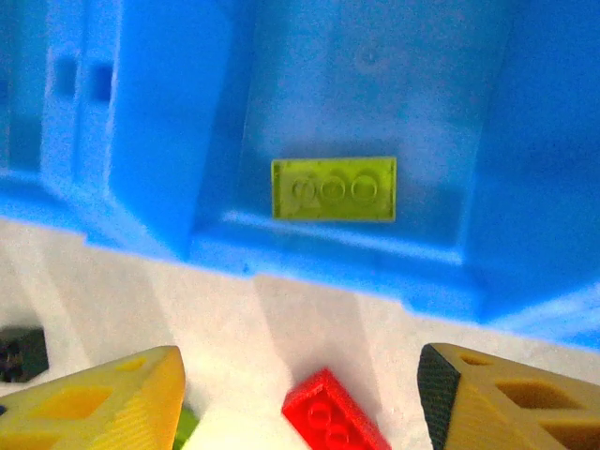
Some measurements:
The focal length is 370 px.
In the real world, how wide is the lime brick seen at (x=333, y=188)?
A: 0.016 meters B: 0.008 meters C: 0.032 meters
C: 0.032 meters
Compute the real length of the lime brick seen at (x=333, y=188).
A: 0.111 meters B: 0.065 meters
B: 0.065 meters
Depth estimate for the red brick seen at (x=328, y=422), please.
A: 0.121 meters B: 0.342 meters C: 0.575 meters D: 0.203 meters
D: 0.203 meters
